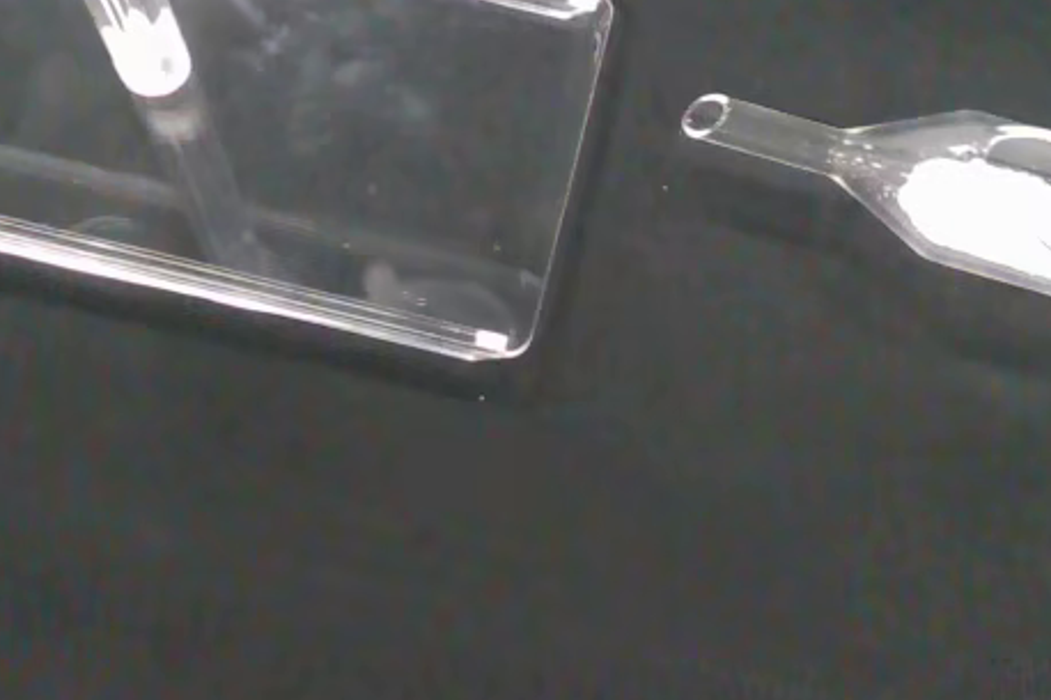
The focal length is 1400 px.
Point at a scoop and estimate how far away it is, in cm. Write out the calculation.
Location: (1038, 210)
Opposite edges: (902, 239), (938, 116)
Apparent size = sqrt((938 - 902)^2 + (239 - 116)^2) = 128 px
Actual size: about 3.0 cm
Depth = focal length * actual size / apparent size = 1400 * 3.0 / 128 = 32.8 cm
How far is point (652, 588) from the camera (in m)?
0.288
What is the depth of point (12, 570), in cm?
28.1
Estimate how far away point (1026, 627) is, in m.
0.290
